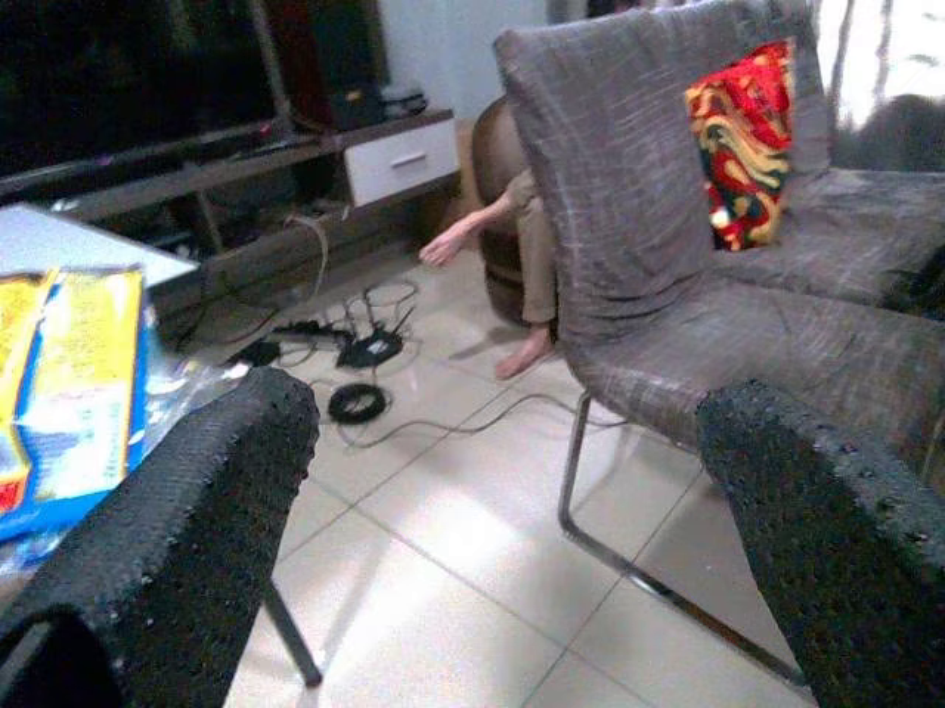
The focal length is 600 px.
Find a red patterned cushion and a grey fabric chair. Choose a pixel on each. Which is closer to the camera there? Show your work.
Red patterned cushion: at (741, 140), depth ≈ 110.7 cm
Grey fabric chair: at (665, 220), depth ≈ 95.4 cm
Comparison: 95.4 < 110.7
Closer to the camera: grey fabric chair
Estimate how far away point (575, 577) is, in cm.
101.7
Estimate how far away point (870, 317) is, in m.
0.863
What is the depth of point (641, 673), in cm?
86.9
